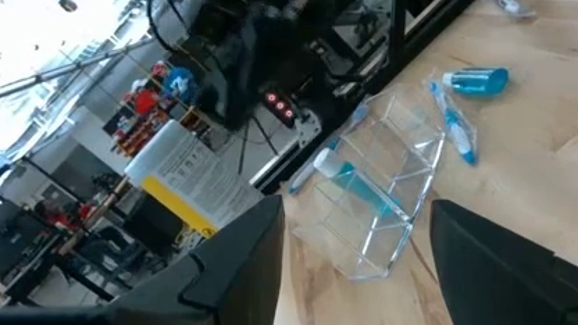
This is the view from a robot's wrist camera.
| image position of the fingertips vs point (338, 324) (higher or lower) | higher |
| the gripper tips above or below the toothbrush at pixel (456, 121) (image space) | below |
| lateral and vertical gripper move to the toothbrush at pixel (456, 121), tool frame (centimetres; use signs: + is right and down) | [10.2, 5.6] |
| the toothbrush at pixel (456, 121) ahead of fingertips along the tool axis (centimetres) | 25.0 |
